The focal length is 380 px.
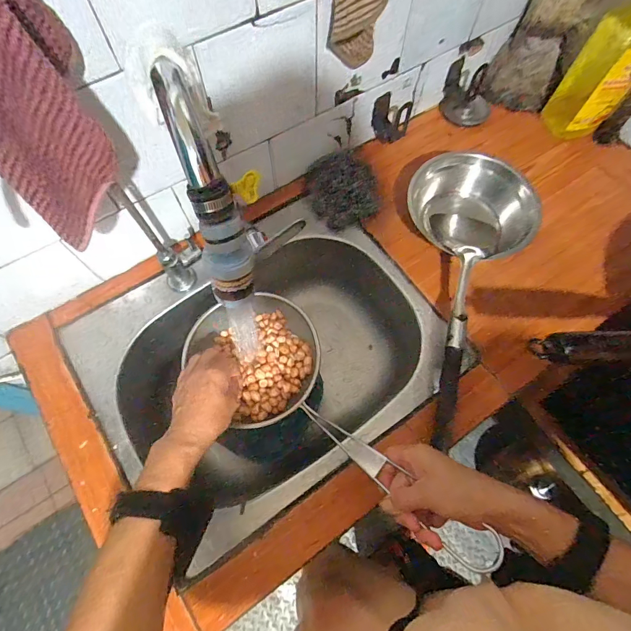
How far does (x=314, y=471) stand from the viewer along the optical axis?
18.48 inches

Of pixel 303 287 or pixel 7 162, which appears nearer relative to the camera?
pixel 7 162

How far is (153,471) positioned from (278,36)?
1.556 ft

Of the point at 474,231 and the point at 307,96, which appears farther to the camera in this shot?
the point at 474,231

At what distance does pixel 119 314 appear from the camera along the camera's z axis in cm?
54.8

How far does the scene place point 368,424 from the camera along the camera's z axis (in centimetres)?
49.9

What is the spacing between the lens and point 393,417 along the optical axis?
0.50 m

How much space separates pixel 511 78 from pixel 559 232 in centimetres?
29.4

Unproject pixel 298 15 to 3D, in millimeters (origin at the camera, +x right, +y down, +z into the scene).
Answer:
(-19, -335, 420)

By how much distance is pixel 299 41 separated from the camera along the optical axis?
447 mm

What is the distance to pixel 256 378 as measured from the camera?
0.47 metres

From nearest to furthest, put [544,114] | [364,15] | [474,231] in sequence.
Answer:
[364,15]
[474,231]
[544,114]

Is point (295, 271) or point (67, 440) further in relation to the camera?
point (295, 271)

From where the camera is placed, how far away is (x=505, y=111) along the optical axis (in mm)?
687

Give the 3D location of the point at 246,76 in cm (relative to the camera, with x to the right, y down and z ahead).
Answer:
(-8.0, -27.9, 43.8)

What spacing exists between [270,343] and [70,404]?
0.27 metres

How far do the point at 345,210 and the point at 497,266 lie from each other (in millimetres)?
258

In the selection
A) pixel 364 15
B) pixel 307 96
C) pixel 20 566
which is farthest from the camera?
pixel 20 566

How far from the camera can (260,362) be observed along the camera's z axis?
481mm

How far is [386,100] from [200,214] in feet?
1.56

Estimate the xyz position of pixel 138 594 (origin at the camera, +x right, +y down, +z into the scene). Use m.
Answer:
(-0.130, 0.206, 0.277)

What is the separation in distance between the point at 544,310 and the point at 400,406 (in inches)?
10.68

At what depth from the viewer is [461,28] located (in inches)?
23.27
